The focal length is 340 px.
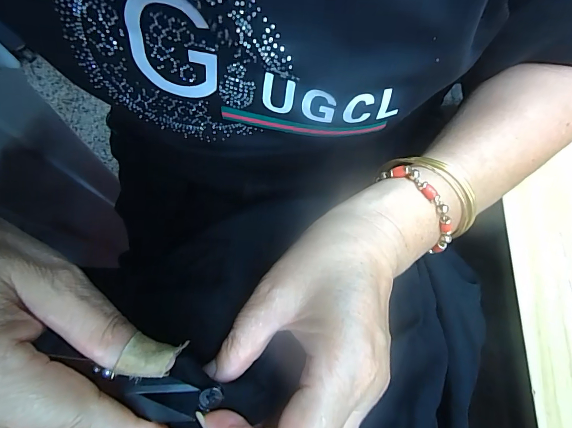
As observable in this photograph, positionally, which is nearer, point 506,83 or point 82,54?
point 82,54

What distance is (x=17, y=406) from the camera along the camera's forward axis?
0.113 m

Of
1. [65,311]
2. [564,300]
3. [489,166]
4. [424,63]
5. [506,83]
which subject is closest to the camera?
[65,311]

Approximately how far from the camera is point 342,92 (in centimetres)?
18.4

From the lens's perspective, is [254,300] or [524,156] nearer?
[254,300]

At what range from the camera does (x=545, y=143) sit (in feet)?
0.680

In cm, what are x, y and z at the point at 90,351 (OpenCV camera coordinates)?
(-7.9, 5.5, 13.7)

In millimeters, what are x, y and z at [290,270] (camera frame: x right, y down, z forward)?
(2, 26, 160)

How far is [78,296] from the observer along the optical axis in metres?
0.141

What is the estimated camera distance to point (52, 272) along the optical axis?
0.459 ft

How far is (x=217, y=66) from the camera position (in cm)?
18.9

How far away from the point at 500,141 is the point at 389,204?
84mm

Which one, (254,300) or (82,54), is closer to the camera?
(254,300)

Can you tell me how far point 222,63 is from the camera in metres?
0.187

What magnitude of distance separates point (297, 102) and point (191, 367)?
0.146 metres

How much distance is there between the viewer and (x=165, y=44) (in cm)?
18.1

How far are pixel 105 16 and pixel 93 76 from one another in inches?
1.56

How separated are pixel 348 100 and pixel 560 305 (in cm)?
22.6

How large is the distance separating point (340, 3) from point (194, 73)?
0.088m

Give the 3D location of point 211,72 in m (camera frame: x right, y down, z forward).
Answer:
(-0.042, -0.079, 0.192)

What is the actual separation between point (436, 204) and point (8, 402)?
198 millimetres

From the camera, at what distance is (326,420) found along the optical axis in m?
0.122

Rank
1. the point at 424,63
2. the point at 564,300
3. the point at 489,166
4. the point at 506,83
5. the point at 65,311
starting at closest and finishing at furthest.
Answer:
the point at 65,311, the point at 424,63, the point at 489,166, the point at 506,83, the point at 564,300
